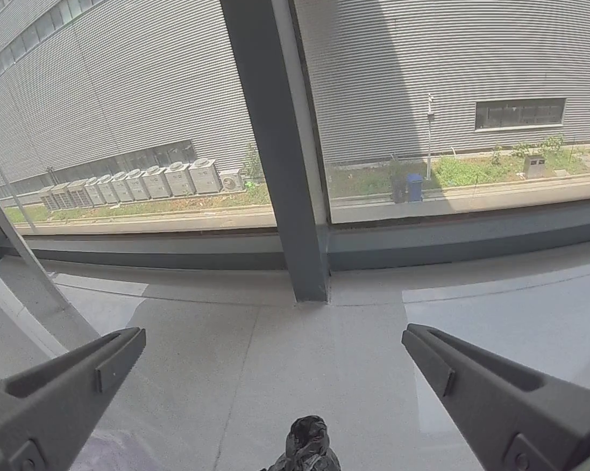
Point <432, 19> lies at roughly 33.2cm from the camera.
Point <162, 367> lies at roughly 47.2cm from the camera.
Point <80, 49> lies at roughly 41.0cm from the camera.
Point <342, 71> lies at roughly 41.8cm from the camera.
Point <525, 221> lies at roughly 49.3cm from the camera.
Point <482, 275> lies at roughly 48.1cm from the camera.
